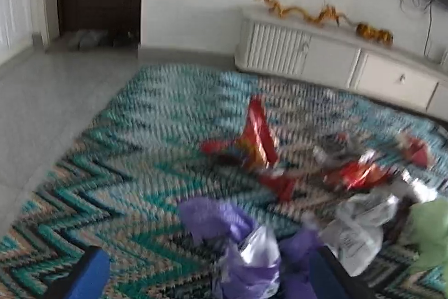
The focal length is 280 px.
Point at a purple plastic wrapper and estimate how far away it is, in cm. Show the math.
Pixel: (209, 218)
Edge pixels: (182, 222), (252, 218)
Apparent size = √((252 - 182)² + (222 - 218)²) = 70 px
Physical size ≈ 5.1 cm
Distance = focal length × physical size / apparent size = 280 × 5.1 / 70 = 20.4 cm
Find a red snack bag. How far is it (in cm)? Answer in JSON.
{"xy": [255, 141], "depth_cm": 23.7}
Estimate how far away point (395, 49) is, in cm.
132.0
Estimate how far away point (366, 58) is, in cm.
125.2
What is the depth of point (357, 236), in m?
0.185
